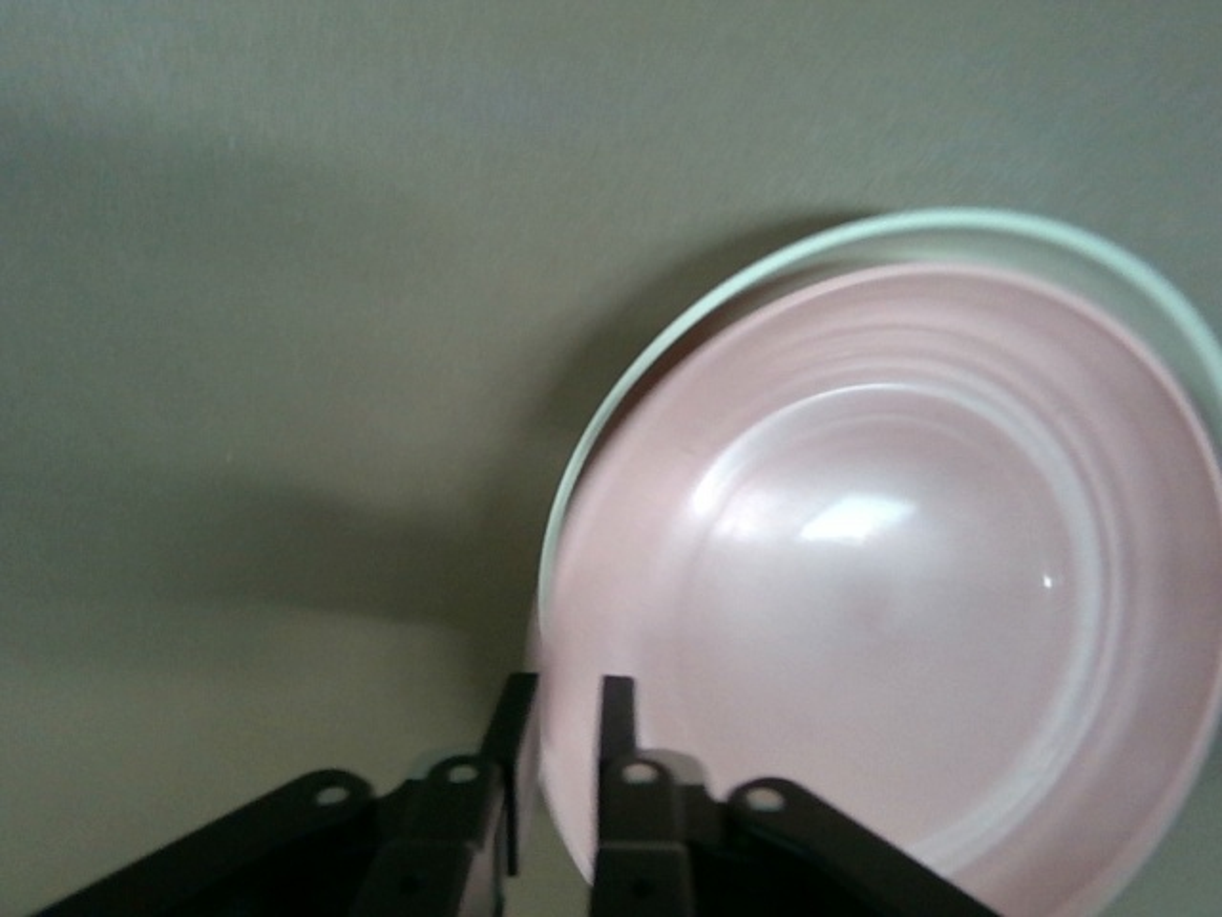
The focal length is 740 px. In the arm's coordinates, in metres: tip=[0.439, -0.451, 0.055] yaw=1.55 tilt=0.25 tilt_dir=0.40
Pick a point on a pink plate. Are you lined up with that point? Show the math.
Pink plate: at (892, 549)
Where the gripper would land: (566, 693)
Gap right in the picture ≈ 0.088 m
Gap up in the picture ≈ 0.026 m
Picture right, in the arm's axes = (cos(yaw), sin(yaw)) = (cos(1.55), sin(1.55)) = (0.021, 1.000)
Picture up, in the arm's axes = (-sin(yaw), cos(yaw)) = (-1.000, 0.021)
Move = gap right * picture right + gap up * picture up = 0.088 * (0.021, 1.000) + 0.026 * (-1.000, 0.021) = (-0.024, 0.089) m
Goal = tip + move = (0.439, -0.451) + (-0.024, 0.089) = (0.415, -0.362) m
Length of the move = sqrt((-0.024)^2 + 0.089^2) = 0.092 m
Lined up (within 0.02 m)? 0.092 >= 0.02, so no
